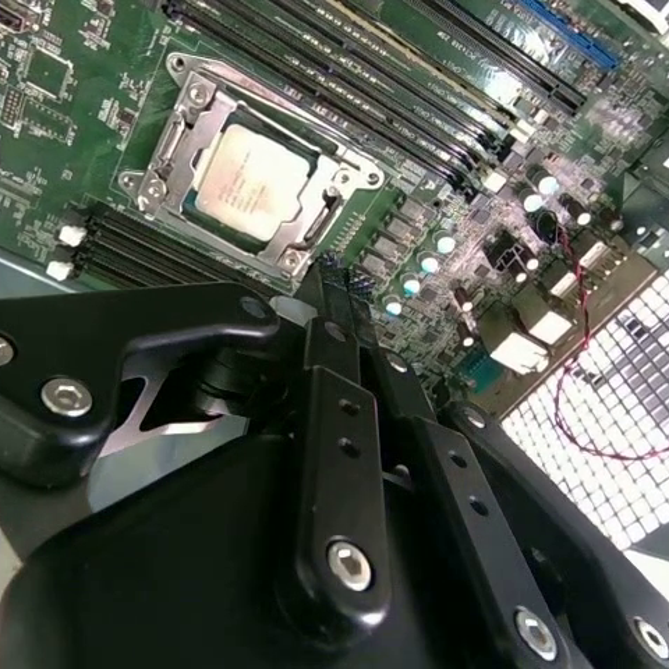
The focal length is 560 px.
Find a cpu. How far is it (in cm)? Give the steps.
Pixel: (251, 176)
Opposite edges: (207, 160), (297, 209)
Apparent span = √((297 − 207)² + (209 − 160)²) = 102 px
Physical span ≈ 4.4 cm
Distance from the camera = focal length × physical span / apparent span = 560 × 4.4 / 102 = 24.2 cm
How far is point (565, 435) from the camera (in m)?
0.238
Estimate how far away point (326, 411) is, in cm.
8.8
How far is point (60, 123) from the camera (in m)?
0.234
